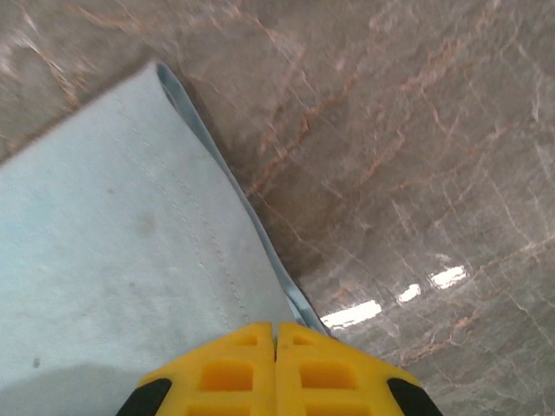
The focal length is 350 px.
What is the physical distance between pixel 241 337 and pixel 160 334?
64mm

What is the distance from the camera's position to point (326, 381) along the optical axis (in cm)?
7.2

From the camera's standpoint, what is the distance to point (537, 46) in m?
0.10

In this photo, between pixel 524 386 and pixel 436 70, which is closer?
pixel 436 70

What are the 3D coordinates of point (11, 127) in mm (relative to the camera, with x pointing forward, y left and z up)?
(121, 93, 28)

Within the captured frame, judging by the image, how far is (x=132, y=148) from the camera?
4.62 inches

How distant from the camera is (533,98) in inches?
4.23

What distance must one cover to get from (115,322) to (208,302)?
38mm

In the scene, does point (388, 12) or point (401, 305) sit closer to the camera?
point (388, 12)

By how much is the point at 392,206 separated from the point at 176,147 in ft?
0.25

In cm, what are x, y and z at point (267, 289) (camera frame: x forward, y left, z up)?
(12.5, 0.4, -2.9)

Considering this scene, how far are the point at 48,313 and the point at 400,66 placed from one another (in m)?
0.15

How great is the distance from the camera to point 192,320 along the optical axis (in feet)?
0.42

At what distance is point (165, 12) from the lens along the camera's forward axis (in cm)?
10.9

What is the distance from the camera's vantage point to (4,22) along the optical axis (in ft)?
0.37

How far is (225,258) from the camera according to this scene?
123 millimetres

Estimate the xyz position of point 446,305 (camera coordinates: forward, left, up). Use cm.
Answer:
(12.4, -6.0, -3.5)

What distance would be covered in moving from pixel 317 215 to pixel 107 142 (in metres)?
0.07

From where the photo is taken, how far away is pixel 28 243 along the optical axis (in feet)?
0.42

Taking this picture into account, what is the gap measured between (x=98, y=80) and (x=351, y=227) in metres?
0.10

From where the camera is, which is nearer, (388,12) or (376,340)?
(388,12)
